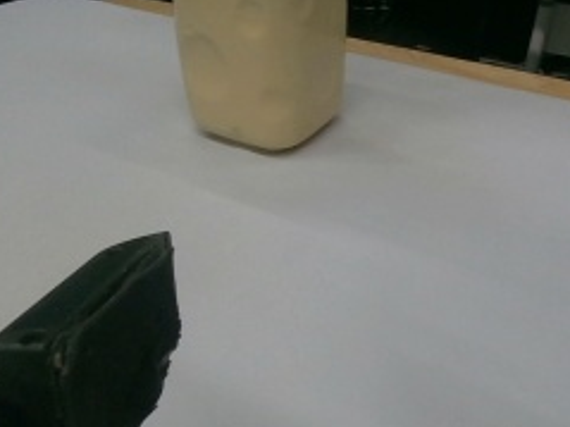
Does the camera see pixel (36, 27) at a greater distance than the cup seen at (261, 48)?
yes
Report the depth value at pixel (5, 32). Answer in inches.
21.1 inches from the camera.
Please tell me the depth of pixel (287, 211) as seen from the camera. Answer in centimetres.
Depth: 27.5 centimetres.
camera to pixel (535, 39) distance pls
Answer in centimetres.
It's about 152.1 centimetres away.
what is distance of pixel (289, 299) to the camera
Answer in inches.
Around 8.7 inches.
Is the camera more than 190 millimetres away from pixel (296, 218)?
yes
